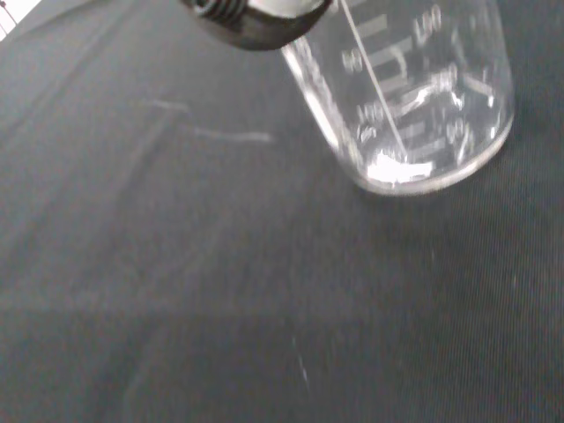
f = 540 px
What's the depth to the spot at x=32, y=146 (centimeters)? 37.9cm
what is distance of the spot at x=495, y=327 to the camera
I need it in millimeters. 143mm
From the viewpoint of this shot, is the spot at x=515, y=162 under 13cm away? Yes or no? no
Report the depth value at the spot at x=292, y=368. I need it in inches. 6.4in
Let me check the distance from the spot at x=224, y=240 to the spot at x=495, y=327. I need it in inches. 4.4in
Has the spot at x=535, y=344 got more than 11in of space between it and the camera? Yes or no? no
